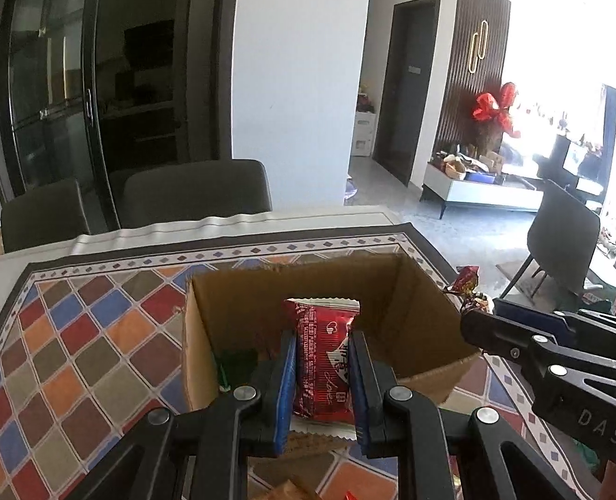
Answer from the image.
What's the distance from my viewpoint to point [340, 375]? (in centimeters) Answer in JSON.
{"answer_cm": 10.5}
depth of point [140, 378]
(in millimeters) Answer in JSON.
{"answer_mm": 299}
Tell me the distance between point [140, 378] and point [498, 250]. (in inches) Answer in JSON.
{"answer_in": 94.7}
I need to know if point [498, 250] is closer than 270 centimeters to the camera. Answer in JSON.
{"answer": true}
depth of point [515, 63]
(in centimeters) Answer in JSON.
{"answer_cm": 178.3}
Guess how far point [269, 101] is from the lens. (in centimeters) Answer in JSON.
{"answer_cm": 116.1}
